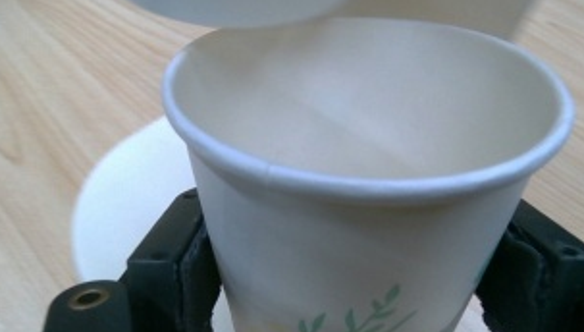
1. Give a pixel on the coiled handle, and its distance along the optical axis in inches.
not in frame
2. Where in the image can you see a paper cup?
(361, 240)
